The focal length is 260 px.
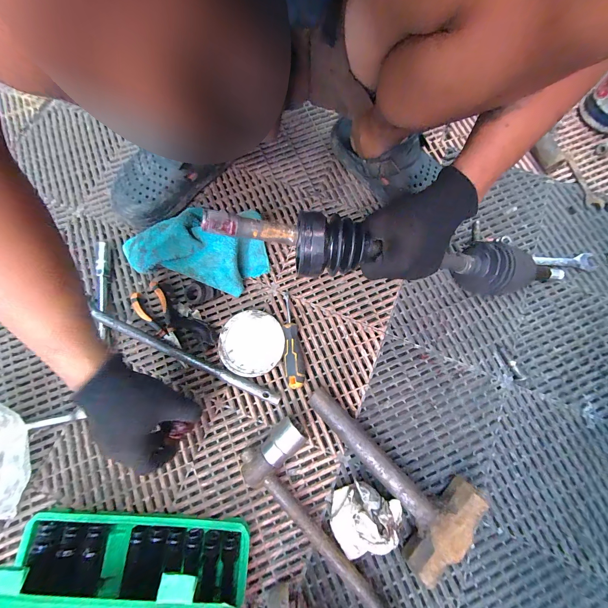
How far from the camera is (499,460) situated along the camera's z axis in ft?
1.276

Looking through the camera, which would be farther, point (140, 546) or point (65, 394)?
point (65, 394)

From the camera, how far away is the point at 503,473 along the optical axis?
15.10 inches

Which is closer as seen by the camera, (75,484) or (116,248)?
(75,484)

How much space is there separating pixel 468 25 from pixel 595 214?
21.58 inches

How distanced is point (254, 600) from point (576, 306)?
0.656 m

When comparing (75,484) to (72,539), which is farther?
(75,484)

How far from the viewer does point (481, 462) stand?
38.9cm

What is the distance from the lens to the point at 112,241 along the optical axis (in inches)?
18.98

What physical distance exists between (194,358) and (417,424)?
35.3 centimetres

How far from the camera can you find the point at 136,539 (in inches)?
13.32

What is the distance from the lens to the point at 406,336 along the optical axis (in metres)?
0.432

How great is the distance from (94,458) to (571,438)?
70.5 centimetres

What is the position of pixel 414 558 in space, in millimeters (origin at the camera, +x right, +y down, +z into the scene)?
(138, 318, 330)

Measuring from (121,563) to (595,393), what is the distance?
28.56 inches

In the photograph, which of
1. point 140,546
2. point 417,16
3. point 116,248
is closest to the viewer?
point 417,16

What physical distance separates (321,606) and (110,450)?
1.126 ft

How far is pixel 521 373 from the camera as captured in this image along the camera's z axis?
408mm

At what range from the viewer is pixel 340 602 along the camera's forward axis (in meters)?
0.348

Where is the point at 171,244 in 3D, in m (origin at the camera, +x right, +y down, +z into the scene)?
(-0.206, -0.092, 0.409)

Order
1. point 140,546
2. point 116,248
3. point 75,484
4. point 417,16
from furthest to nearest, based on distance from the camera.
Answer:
1. point 116,248
2. point 75,484
3. point 140,546
4. point 417,16

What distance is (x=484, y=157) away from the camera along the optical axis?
250 mm

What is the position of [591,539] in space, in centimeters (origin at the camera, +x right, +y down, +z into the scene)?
(39.7, 32.4, 36.4)
